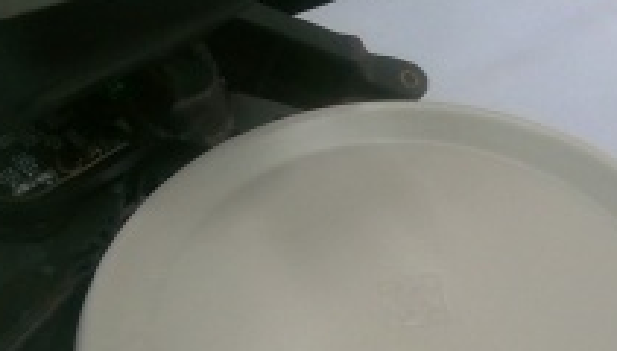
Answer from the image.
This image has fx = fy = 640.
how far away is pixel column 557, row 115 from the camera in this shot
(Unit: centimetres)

Pixel column 557, row 115 sits about 38.0 cm away.

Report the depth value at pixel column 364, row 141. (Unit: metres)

Its depth is about 0.095 m.

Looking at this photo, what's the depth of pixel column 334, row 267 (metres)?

0.078 m from the camera.

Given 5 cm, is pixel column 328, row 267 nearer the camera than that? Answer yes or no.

No

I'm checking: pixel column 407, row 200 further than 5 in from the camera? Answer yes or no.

No

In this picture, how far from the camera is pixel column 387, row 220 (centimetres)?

It's about 8.3 cm away.

